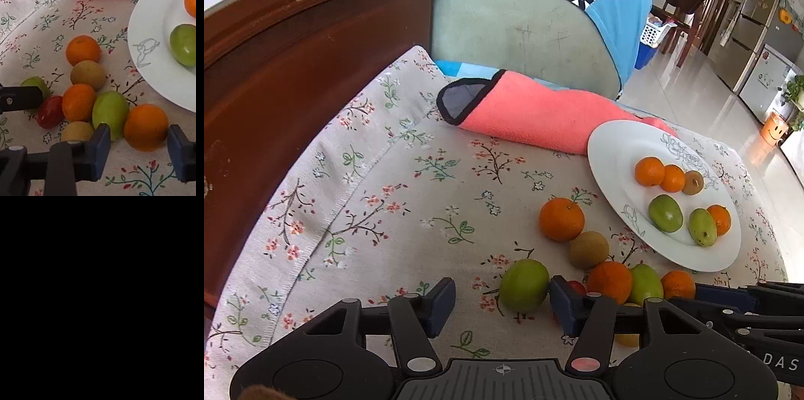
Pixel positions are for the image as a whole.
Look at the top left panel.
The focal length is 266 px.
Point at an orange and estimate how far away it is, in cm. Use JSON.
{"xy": [146, 126], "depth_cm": 15.9}
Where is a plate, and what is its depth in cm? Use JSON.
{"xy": [155, 20], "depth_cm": 24.6}
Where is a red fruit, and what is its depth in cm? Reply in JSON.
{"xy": [49, 111], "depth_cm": 20.9}
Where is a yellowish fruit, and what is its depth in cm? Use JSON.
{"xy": [76, 131], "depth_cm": 18.1}
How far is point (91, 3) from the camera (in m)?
0.33
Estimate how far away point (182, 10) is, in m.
0.25
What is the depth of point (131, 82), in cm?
21.9
